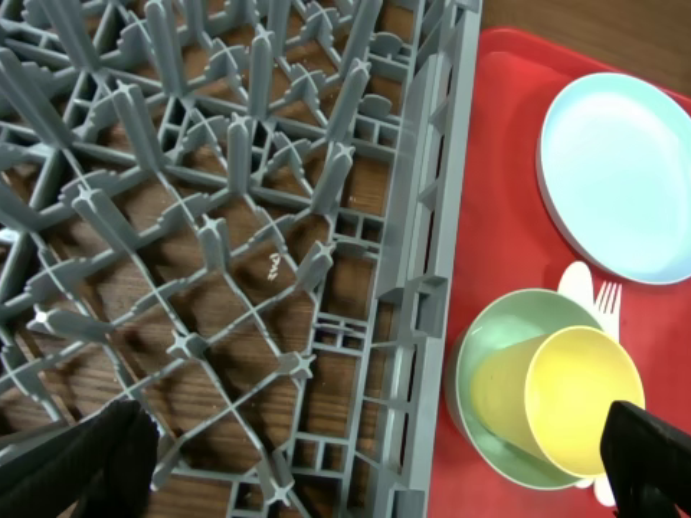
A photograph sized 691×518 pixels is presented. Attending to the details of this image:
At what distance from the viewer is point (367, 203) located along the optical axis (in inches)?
12.98

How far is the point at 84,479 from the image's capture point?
77 mm

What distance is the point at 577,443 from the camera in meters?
0.234

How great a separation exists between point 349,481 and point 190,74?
280 millimetres

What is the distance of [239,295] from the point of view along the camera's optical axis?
10.99 inches

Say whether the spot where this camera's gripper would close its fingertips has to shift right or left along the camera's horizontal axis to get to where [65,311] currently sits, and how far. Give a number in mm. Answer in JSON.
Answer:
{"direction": "left", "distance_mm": 132}

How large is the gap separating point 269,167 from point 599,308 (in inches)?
10.40

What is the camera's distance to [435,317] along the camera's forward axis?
222 mm

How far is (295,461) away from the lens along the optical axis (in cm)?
27.3

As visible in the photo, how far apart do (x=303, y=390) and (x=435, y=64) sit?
0.221m

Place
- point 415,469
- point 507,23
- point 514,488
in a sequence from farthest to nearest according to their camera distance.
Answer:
point 507,23 > point 514,488 > point 415,469

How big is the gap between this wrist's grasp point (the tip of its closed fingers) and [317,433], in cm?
20.4

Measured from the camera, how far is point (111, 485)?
85mm

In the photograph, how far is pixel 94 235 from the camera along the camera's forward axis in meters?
0.288

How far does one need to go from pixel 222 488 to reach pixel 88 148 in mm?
212

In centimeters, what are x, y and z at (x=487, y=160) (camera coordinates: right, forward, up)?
(11.1, 35.9, 7.7)

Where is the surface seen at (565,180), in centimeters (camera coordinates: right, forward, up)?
(17.9, 36.7, 6.4)

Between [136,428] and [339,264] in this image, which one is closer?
[136,428]

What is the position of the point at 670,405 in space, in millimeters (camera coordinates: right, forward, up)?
(255, 345, -115)

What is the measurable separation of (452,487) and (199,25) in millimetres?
343

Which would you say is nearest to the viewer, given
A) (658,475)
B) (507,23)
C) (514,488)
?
(658,475)

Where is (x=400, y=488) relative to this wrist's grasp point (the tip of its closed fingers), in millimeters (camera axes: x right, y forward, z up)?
(18, 107, -67)

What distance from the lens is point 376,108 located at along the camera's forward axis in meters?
0.324

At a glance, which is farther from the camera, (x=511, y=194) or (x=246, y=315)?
(x=511, y=194)

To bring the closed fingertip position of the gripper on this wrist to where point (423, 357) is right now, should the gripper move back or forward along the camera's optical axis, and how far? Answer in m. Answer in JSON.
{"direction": "forward", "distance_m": 0.118}

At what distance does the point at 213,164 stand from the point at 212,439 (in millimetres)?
169

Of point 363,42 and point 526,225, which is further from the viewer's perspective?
point 526,225
